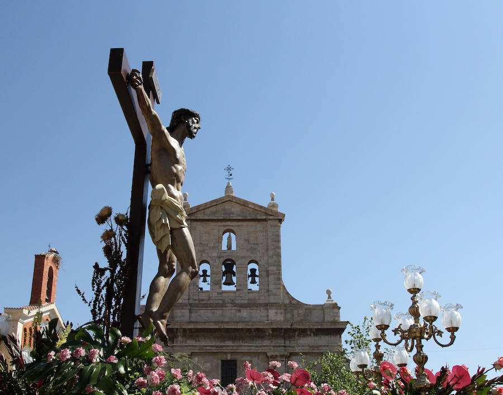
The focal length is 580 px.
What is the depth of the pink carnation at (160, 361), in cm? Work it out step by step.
Edges: (151, 361), (167, 361)
True span ≈ 8.9 cm
Span in pixels = 167 - 151 = 16 px
Distance from the camera = focal length * true span / span in pixels = 580 * 8.9 / 16 = 322.6 cm
